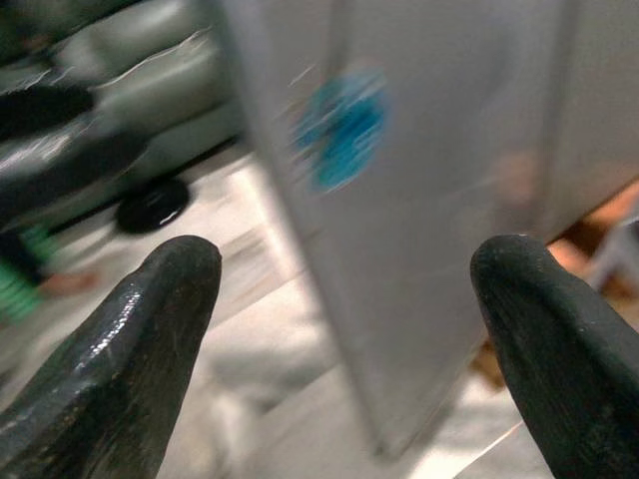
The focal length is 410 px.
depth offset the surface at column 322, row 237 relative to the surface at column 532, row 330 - 25.6 cm
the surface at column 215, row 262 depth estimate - 10.0 cm
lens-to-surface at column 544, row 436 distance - 7.4 cm
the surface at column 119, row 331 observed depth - 6.3 cm
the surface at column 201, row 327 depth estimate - 9.1 cm
